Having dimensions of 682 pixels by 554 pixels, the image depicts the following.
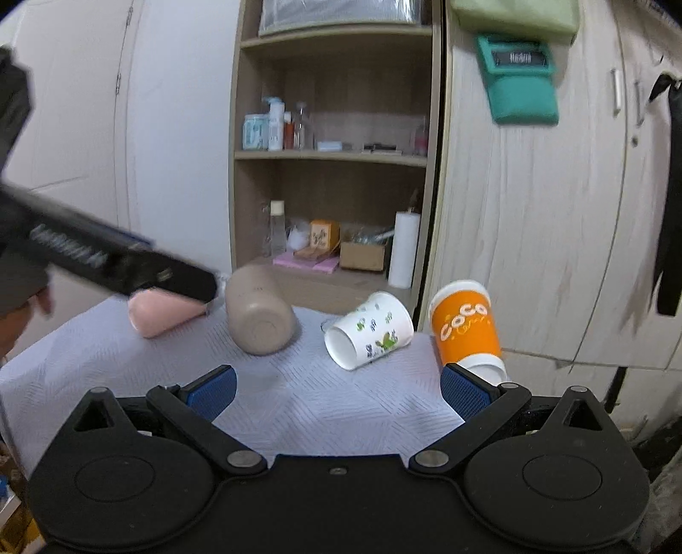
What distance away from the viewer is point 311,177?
934 millimetres

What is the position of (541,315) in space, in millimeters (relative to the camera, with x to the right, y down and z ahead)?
(418, 43, 557)

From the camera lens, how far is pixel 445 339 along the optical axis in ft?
1.058

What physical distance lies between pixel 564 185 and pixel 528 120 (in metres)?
0.137

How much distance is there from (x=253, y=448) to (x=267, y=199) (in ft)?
2.602

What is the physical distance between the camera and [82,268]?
9.1 centimetres

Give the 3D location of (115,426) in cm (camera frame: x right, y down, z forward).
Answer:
(-5.4, 3.2, 5.7)

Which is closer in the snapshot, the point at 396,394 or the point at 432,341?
the point at 396,394

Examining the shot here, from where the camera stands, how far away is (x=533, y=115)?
40.8cm

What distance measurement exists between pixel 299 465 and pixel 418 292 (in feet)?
2.185

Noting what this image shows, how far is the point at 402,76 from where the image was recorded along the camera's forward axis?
73.2 cm

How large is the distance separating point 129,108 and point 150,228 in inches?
24.37

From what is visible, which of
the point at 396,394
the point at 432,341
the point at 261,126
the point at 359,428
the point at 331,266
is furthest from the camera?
the point at 331,266

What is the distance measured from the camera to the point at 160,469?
0.155ft

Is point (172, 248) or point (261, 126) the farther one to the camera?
point (172, 248)

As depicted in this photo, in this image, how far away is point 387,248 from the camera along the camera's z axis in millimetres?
825

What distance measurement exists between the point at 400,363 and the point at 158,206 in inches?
53.10

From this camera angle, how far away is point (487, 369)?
0.271 meters

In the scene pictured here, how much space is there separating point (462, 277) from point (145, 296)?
540 mm

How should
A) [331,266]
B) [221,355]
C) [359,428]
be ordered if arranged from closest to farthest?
[359,428] < [221,355] < [331,266]

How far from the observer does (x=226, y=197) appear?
44.63 inches

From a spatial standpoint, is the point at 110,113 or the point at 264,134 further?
the point at 110,113

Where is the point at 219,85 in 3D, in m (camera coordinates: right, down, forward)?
(-0.456, -0.800, 0.956)
